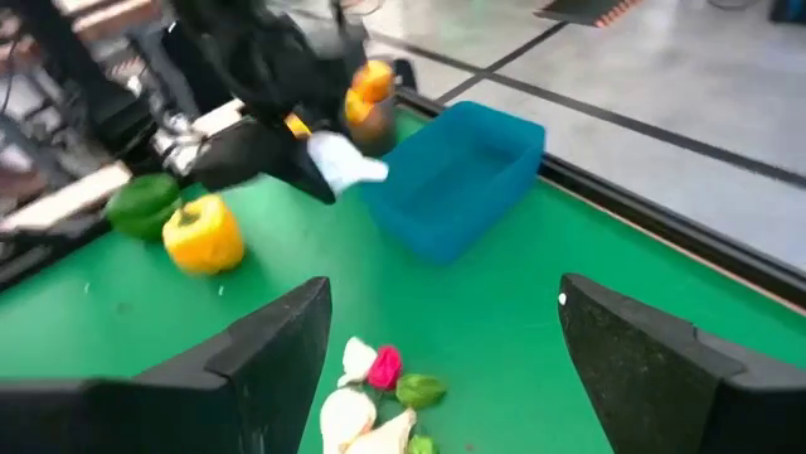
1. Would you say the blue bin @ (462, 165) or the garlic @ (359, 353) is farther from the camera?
blue bin
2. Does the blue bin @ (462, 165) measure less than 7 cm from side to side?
No.
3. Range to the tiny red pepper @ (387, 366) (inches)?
13.1
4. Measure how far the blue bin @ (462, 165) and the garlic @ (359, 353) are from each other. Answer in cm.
27.5
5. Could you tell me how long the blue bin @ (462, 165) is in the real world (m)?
0.192
